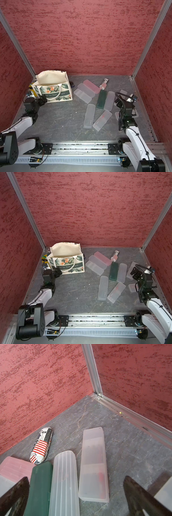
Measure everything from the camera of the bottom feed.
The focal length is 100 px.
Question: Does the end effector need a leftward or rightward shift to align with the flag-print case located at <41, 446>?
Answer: left

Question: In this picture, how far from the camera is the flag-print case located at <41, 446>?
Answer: approximately 379 millimeters

